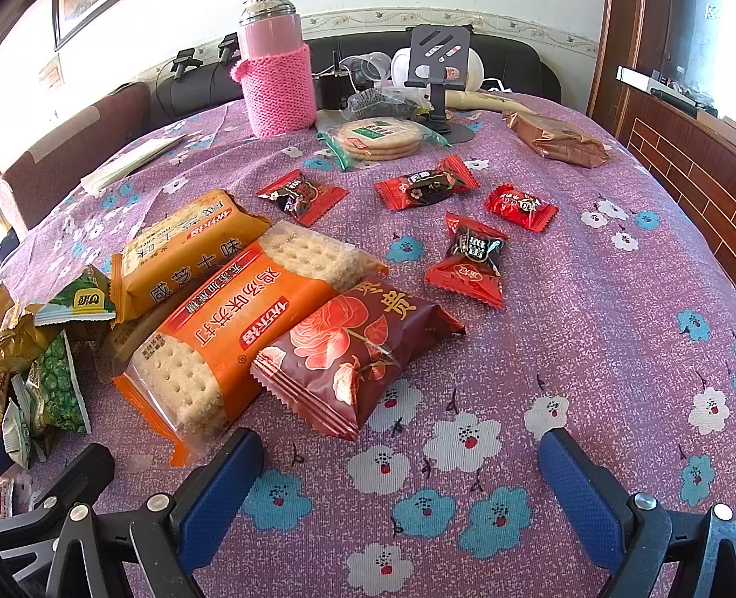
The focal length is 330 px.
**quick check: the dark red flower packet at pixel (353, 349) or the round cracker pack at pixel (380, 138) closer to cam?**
the dark red flower packet

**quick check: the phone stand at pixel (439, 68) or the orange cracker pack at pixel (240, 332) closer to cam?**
the orange cracker pack

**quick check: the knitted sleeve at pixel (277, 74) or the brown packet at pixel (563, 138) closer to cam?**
the brown packet

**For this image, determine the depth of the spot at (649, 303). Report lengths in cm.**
13.0 cm

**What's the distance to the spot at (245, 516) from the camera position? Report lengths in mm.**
92 mm

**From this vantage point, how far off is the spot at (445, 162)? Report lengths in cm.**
21.5 cm

